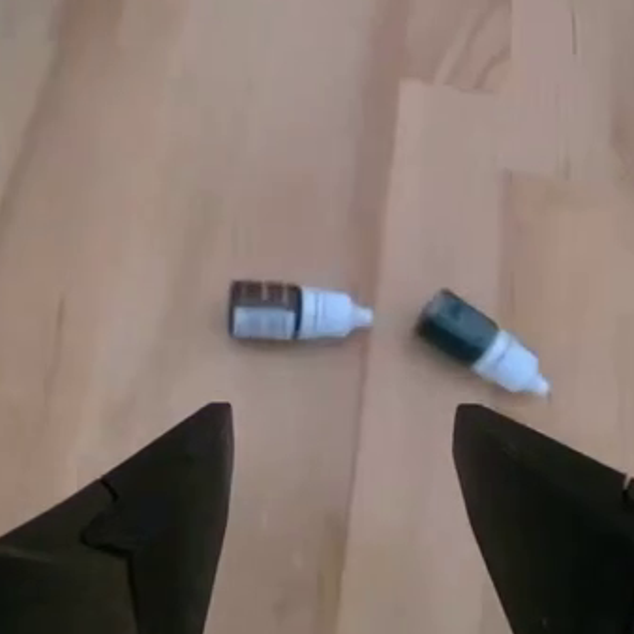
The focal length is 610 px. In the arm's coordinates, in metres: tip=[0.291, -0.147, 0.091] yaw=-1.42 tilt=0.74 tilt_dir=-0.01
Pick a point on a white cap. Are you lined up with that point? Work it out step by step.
White cap: at (509, 364)
Where the gripper would land if lowered straight down: (280, 498)
Error right in the image ≈ 0.076 m
Error up in the image ≈ 0.044 m
Image right, in the arm's axes = (cos(yaw), sin(yaw)) = (cos(-1.42), sin(-1.42)) = (0.150, -0.989)
Image up, in the arm's axes = (-sin(yaw), cos(yaw)) = (0.989, 0.150)
Move = error right × image right + error up × image up = 0.076 × (0.150, -0.989) + 0.044 × (0.989, 0.150) = (0.055, -0.069) m
New position = tip + move = (0.291, -0.147) + (0.055, -0.069) = (0.346, -0.216) m
Distance to move = √(0.055² + (-0.069)²) = 0.088 m
Lined up (within 0.02 m)? 0.088 ≥ 0.02, so no
